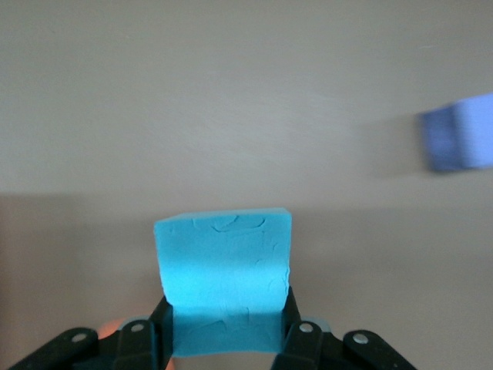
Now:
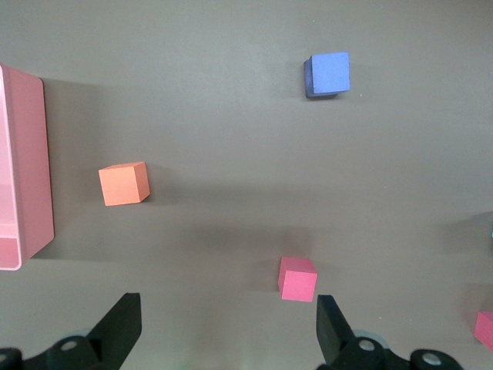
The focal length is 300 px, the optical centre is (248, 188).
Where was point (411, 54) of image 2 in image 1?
out of view
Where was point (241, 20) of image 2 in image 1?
[304, 61]
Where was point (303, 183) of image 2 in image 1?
[439, 320]
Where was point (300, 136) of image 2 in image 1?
[424, 239]
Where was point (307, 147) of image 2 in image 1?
[440, 257]
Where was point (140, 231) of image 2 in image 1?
out of view
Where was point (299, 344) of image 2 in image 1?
out of view
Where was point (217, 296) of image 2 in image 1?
out of view
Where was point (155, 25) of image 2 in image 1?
[160, 85]
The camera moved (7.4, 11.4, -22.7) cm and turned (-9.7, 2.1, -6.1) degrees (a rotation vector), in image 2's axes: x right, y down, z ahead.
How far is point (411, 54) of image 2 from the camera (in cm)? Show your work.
Same point in image 1: out of view, so can't triangulate
Estimated depth ≈ 52.0 cm
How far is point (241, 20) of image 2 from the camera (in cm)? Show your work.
Same point in image 1: (304, 61)
Lens distortion: small
With the camera's turn undone = (304, 61) rotated by (9.7, -2.1, 6.1) degrees = (314, 4)
Parallax in x = 314 − 241 = 73 px
Pixels from centre = 314 − 248 = 66 px
Depth = (focal length × move right − pixels from centre × move ahead) ÷ parallax = (300 × 7.4 − 66 × (-22.7)) ÷ 73 = (2220 − (-1498.2)) ÷ 73 = 3718.2 ÷ 73 = 50.9 cm
